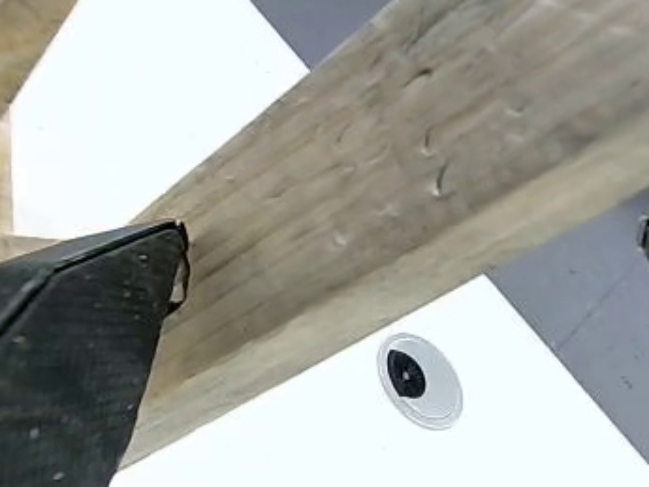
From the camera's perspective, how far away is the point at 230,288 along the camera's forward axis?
10.2 cm

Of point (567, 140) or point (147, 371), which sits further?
point (147, 371)

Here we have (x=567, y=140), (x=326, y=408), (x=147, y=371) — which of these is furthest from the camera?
(x=326, y=408)

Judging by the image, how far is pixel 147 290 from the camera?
0.09 metres

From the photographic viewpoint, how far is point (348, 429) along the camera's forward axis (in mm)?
278

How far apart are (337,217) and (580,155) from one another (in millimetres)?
37

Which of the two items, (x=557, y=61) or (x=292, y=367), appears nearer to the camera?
(x=557, y=61)

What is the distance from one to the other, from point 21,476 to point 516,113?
7.0 cm

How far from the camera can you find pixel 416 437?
0.970 ft

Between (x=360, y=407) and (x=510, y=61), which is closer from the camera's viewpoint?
(x=510, y=61)

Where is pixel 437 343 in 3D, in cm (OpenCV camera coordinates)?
(6.9, 6.1, 34.9)

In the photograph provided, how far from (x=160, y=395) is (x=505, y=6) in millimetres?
87

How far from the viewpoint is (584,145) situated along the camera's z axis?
0.07m

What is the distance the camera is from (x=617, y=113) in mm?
65

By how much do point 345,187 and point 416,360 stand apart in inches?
10.17

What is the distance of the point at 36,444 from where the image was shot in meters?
0.07

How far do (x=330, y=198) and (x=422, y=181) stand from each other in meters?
0.02

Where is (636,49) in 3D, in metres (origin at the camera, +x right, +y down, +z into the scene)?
(0.039, -0.024, 0.065)

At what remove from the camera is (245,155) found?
0.11 metres

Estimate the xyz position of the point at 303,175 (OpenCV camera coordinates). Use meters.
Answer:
(-0.003, -0.012, 0.100)

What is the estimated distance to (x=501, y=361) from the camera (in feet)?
1.22

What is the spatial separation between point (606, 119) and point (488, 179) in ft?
0.05

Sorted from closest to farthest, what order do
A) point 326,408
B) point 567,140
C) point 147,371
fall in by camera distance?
1. point 567,140
2. point 147,371
3. point 326,408
